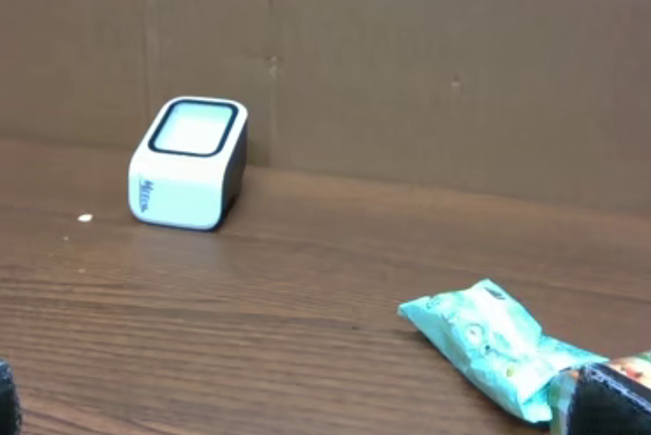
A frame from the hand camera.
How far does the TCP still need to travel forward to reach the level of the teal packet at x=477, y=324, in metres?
0.215 m
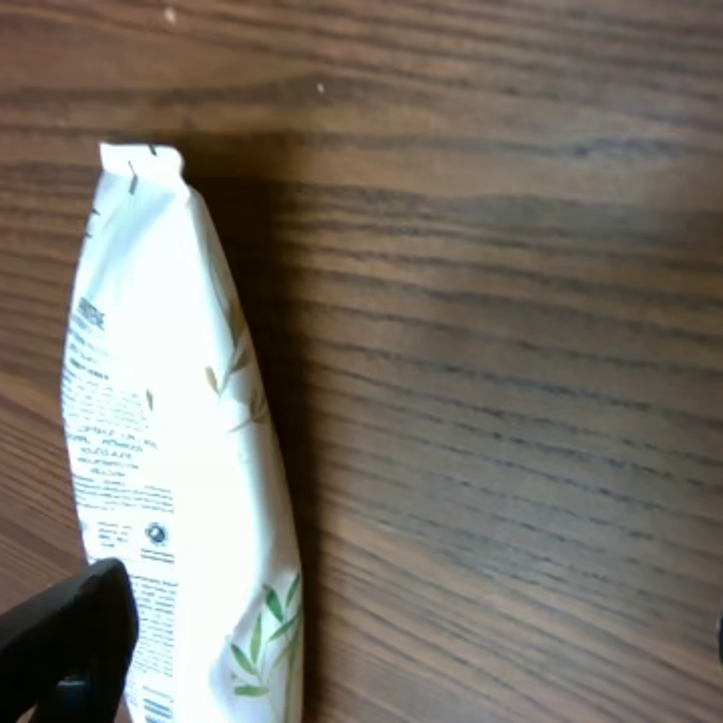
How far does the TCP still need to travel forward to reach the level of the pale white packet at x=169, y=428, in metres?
0.074 m
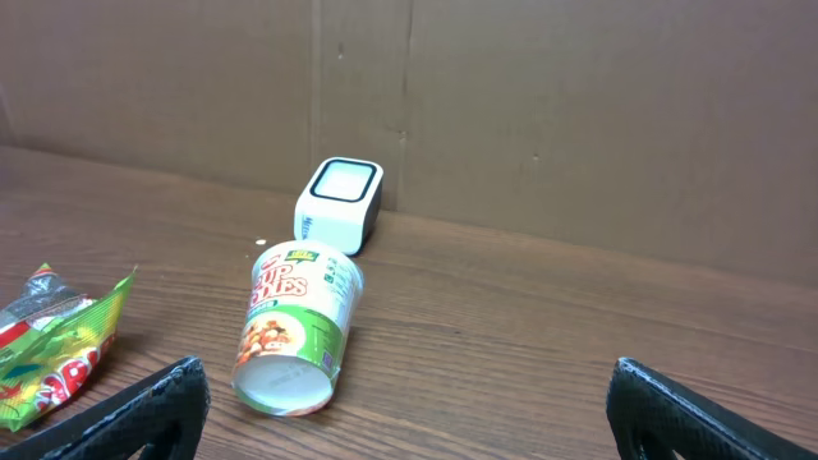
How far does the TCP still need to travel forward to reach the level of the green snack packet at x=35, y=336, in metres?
0.162 m
